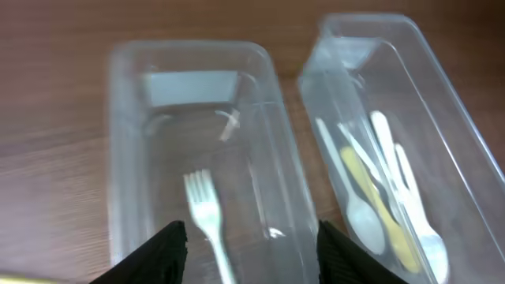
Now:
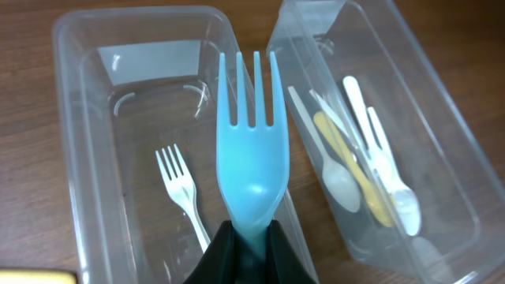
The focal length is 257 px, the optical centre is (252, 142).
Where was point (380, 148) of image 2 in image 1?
[408, 188]
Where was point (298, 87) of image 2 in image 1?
[327, 120]
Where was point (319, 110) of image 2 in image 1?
[347, 145]
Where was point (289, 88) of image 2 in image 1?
[318, 121]
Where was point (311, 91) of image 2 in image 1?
[339, 124]
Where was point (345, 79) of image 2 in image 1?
[373, 114]
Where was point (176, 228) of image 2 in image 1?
[198, 253]
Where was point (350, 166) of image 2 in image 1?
[376, 205]
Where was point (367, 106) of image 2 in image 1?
[395, 144]
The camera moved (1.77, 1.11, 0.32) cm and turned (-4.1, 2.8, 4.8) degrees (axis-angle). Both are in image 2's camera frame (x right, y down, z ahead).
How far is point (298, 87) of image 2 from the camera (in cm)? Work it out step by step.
Match in image 1: (327, 120)
Lens distortion: small
Corrected for the turn = (327, 120) rotated by (4.1, -2.8, -4.8) degrees = (311, 96)
Disparity in x = 311 - 298 = 13 px
Pixels from centre = 311 - 252 = 59 px
Depth = (focal length × move right - pixels from centre × move ahead) / disparity = (257 × 1.77 - 59 × 0.32) / 13 = (454.89 - 18.88) / 13 = 436.01 / 13 = 33.5 cm
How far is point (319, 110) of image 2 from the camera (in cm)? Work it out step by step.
Match in image 1: (347, 145)
Lens distortion: small
Corrected for the turn = (347, 145) rotated by (4.1, -2.8, -4.8) degrees = (332, 119)
Disparity in x = 332 - 319 = 13 px
Pixels from centre = 332 - 252 = 80 px
Depth = (focal length × move right - pixels from centre × move ahead) / disparity = (257 × 1.77 - 80 × 0.32) / 13 = (454.89 - 25.6) / 13 = 429.29 / 13 = 33.0 cm
